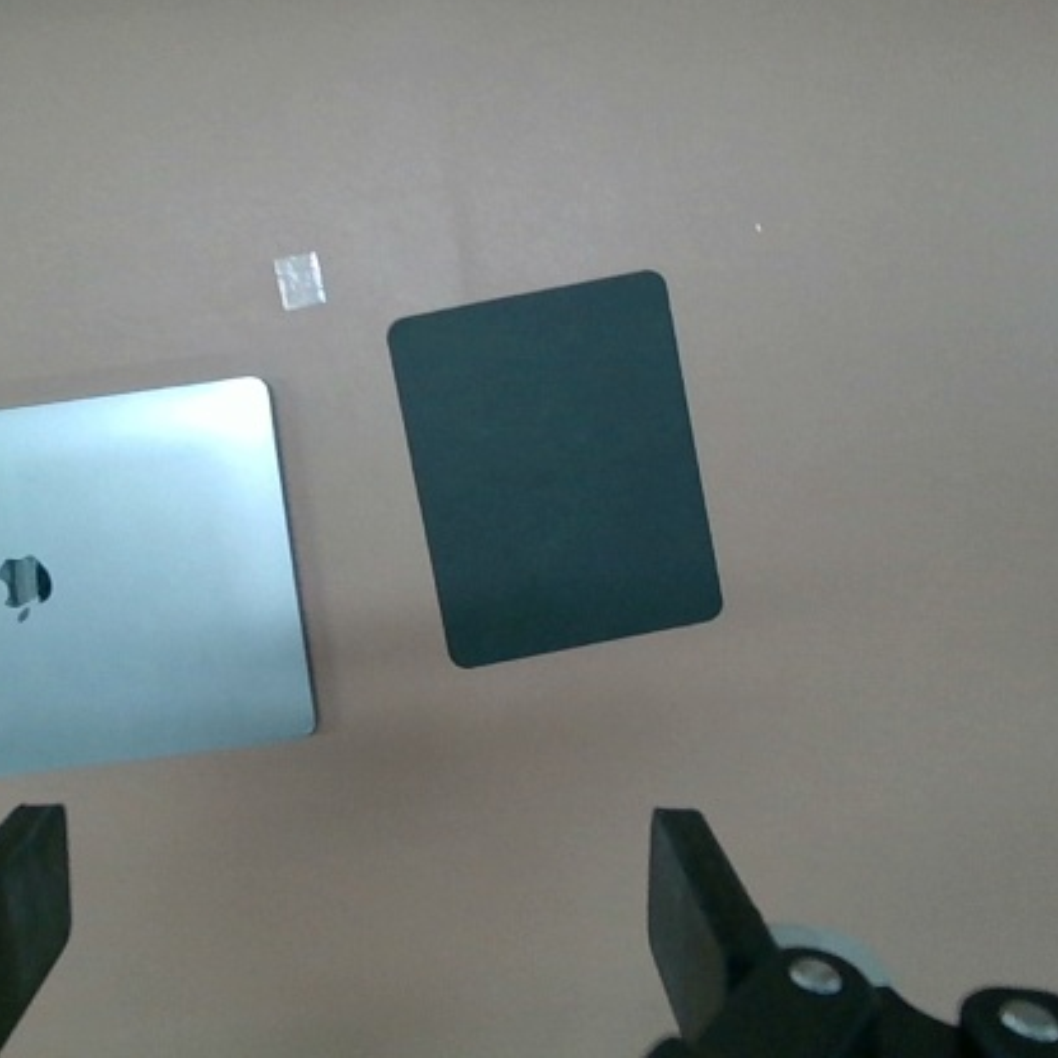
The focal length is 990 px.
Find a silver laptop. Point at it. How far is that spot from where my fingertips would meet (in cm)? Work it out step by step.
Where the fingertips would meet: pixel (360, 831), depth: about 16.4 cm
Silver laptop: pixel (49, 586), depth: about 56.8 cm
Forward = object depth - fingertip depth = 56.8 - 16.4 = 40.4 cm
Right of the fingertips: about -20.5 cm
Down from the fingertips: about 1.1 cm
Straight-line distance = sqrt(forward^2 + right^2 + down^2) = sqrt(40.4^2 + (-20.5)^2 + 1.1^2) = 45.3 cm
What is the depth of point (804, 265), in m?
0.568
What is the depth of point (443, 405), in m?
0.572
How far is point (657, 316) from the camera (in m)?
0.569
